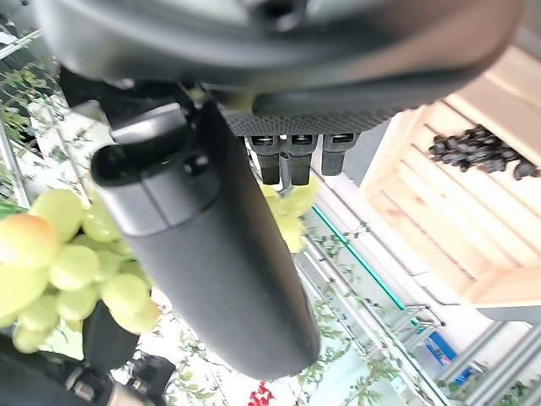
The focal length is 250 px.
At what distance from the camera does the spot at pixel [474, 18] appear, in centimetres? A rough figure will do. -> 4 centimetres
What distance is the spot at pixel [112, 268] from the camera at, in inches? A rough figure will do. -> 6 inches
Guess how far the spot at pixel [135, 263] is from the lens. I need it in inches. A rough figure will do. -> 6 inches
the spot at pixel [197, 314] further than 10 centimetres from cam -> No
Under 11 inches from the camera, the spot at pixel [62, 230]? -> Yes
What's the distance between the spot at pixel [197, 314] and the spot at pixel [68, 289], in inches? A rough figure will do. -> 4 inches
